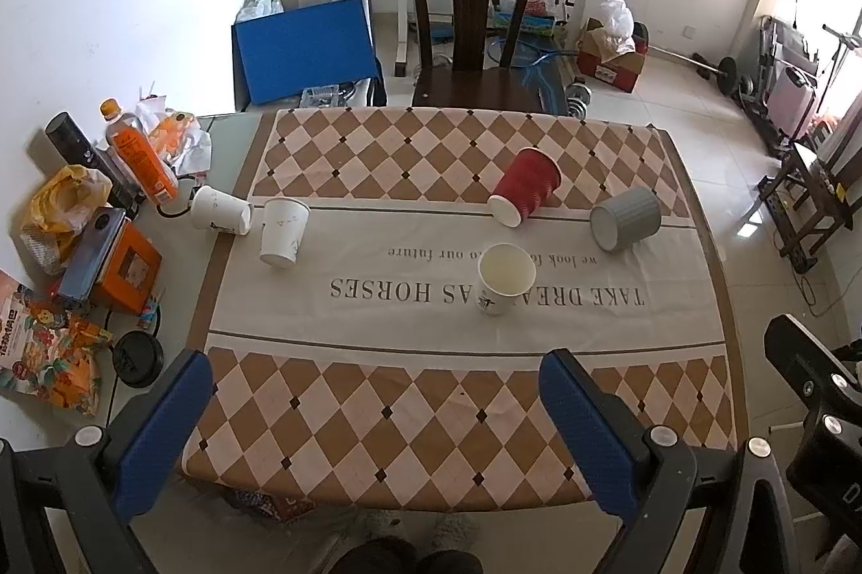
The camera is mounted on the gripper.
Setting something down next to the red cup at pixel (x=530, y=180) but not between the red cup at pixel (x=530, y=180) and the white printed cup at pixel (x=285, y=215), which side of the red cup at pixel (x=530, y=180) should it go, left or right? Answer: right
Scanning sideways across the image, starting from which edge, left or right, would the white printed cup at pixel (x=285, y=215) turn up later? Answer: right
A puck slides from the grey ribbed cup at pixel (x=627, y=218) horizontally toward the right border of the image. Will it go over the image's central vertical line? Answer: no
